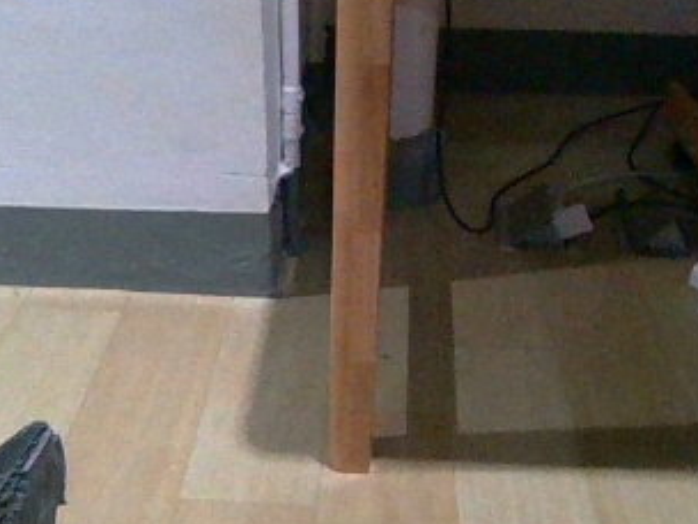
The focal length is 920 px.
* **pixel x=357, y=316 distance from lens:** 69.1 cm
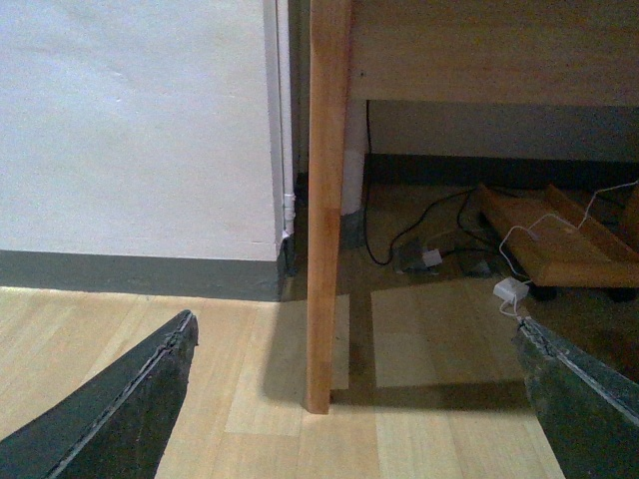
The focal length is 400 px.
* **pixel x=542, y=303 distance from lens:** 98.1 cm
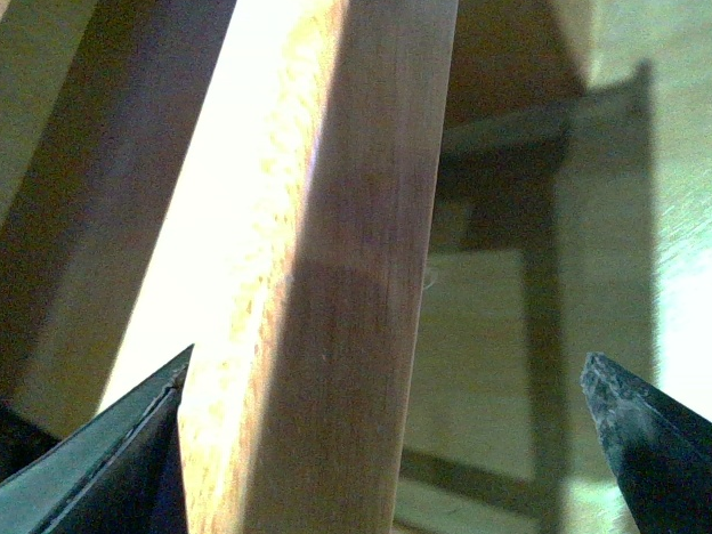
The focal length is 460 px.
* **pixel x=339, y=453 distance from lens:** 7.8 cm
